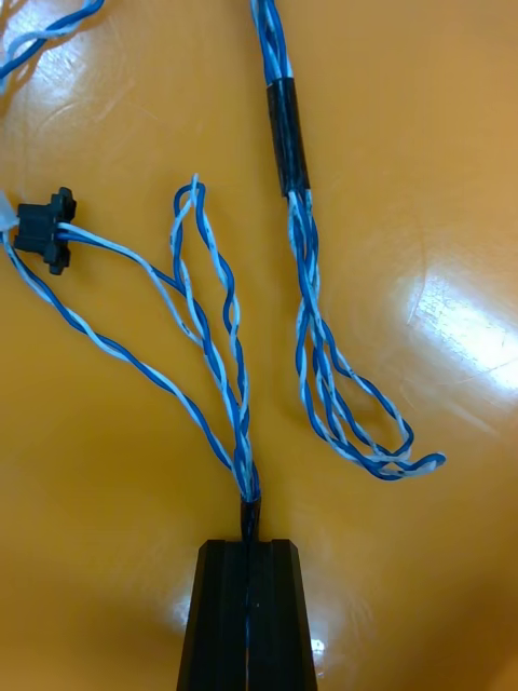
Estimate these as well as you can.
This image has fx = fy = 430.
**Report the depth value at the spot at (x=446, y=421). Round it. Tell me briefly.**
The estimated depth of the spot at (x=446, y=421) from the camera is 10 centimeters.

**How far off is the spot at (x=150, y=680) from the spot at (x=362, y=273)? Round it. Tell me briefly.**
distance from the spot at (x=362, y=273) to the spot at (x=150, y=680) is roughly 12 centimeters

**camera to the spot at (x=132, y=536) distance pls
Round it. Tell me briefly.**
The spot at (x=132, y=536) lies at roughly 10 centimeters from the camera.

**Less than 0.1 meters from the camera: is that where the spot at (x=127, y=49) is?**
Yes

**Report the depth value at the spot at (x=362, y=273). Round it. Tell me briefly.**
The z-distance from the camera to the spot at (x=362, y=273) is 9 centimeters.

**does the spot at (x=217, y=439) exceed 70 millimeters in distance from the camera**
Yes

